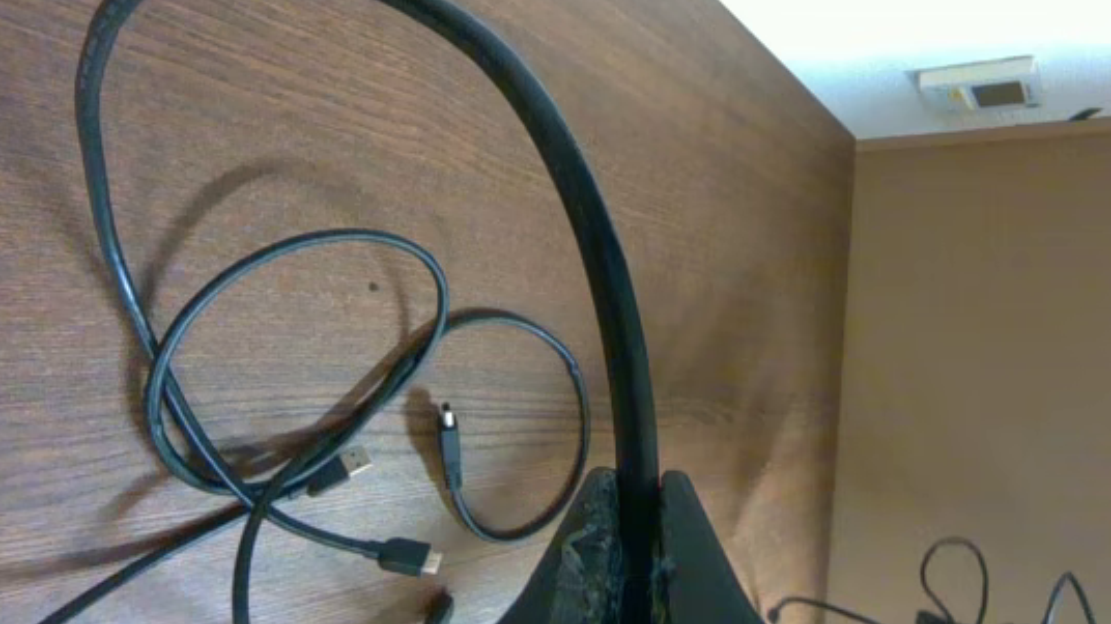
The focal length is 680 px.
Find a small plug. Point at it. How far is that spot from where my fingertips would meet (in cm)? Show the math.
Where the fingertips would meet: at (643, 506), depth ≈ 9.5 cm
Small plug: at (351, 463), depth ≈ 34.4 cm
Forward = object depth - fingertip depth = 34.4 - 9.5 = 24.9 cm
Right of the fingertips ≈ -15.3 cm
Down from the fingertips ≈ 6.6 cm
Straight-line distance = √(forward² + right² + down²) = √(24.9² + (-15.3)² + 6.6²) = 30.0 cm
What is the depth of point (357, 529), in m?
0.353
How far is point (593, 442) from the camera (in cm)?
51.9
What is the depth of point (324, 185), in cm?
33.4
